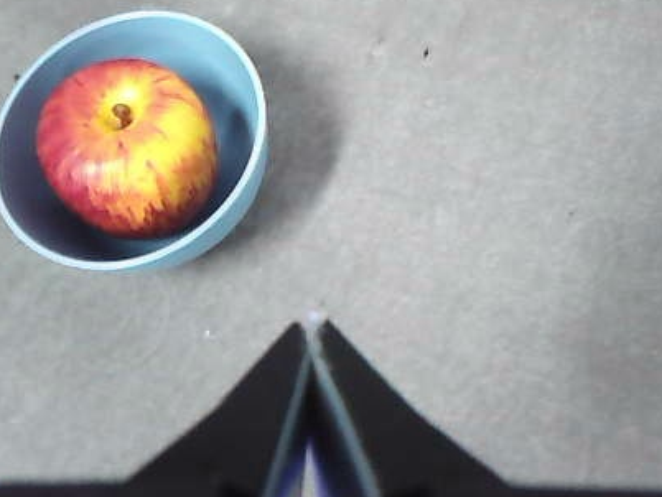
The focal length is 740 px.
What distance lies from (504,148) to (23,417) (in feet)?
0.805

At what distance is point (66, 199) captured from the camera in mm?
300

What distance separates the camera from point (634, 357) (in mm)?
300

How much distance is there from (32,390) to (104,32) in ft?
0.541

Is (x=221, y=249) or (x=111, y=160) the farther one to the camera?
(x=221, y=249)

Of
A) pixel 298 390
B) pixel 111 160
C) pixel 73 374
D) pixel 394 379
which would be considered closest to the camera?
pixel 298 390

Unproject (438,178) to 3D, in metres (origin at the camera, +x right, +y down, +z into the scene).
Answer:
(0.049, -0.032, 0.337)

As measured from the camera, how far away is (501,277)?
318mm

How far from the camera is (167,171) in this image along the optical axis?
0.294 meters

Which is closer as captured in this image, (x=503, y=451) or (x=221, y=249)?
(x=503, y=451)

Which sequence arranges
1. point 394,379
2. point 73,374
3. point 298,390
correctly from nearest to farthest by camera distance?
point 298,390, point 394,379, point 73,374

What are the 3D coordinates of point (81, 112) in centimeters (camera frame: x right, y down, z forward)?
(-10.2, -5.6, 29.9)

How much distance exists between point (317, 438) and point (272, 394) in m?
0.017

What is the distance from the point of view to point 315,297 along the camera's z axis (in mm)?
329

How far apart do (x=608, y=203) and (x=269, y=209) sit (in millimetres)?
150

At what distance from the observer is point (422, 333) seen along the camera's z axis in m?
0.316

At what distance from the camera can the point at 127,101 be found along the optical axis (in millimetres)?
304

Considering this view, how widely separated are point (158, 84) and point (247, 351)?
12.1 centimetres

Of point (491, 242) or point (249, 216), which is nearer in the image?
point (491, 242)

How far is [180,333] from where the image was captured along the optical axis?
334 millimetres

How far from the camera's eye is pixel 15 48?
40.0cm

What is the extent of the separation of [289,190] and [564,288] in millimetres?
129

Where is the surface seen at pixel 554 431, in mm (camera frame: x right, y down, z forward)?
(86, 71, 296)
